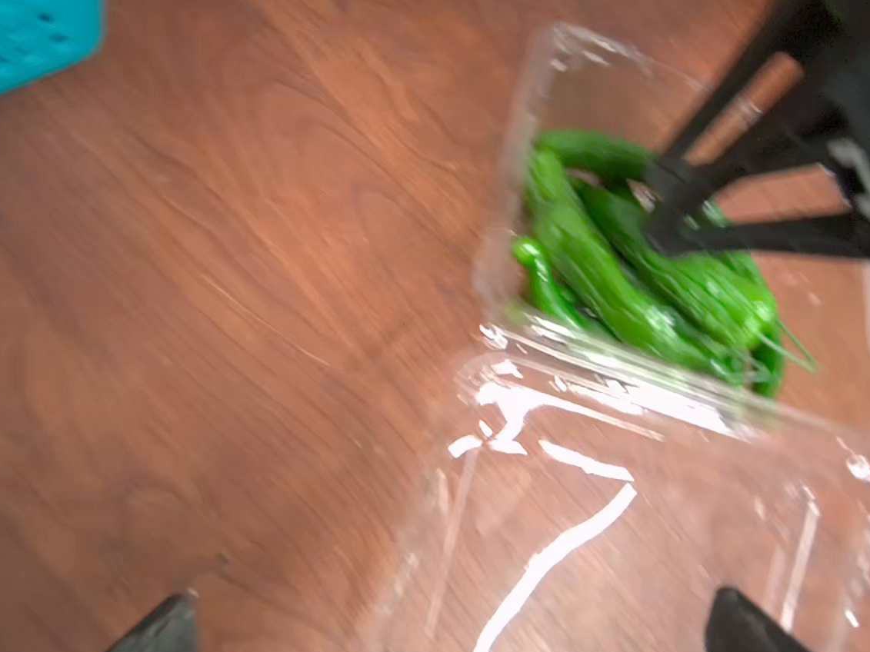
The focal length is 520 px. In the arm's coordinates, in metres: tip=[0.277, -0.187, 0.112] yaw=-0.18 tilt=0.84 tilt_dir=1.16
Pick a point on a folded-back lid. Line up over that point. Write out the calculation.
Folded-back lid: at (607, 542)
Spot straight below the gripper: (391, 554)
Gap right in the image ≈ 0.088 m
Gap up in the image ≈ 0.002 m
Image right, in the arm's axes = (cos(yaw), sin(yaw)) = (cos(-0.18), sin(-0.18)) = (0.984, -0.179)
Image up, in the arm's axes = (-sin(yaw), cos(yaw)) = (0.179, 0.984)
Move = gap right · image right + gap up · image up = 0.088 · (0.984, -0.179) + 0.002 · (0.179, 0.984) = (0.087, -0.014) m
Goal = tip + move = (0.277, -0.187) + (0.087, -0.014) = (0.364, -0.201) m
Distance to move = √(0.087² + (-0.014)²) = 0.088 m
Lined up already (within 0.02 m)? 0.088 ≥ 0.02, so no
